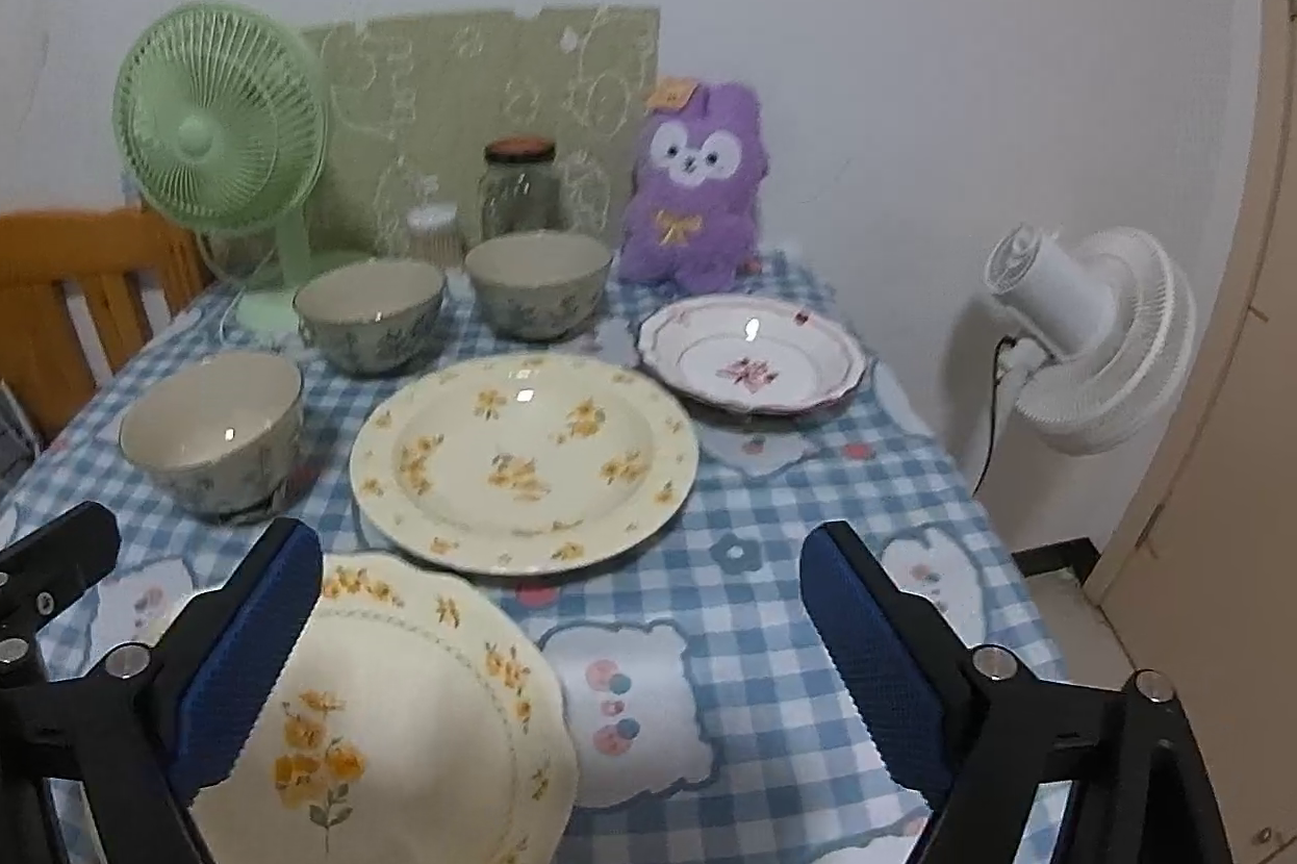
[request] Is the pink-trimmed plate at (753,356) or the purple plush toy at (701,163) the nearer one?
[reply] The pink-trimmed plate is in front.
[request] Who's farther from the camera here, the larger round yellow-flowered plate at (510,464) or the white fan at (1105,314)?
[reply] That's the white fan.
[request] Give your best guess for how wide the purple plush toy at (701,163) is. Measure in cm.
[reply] It's about 12.3 cm across.
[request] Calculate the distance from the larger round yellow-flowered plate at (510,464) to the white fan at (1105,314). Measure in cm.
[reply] They're about 67.2 cm apart.
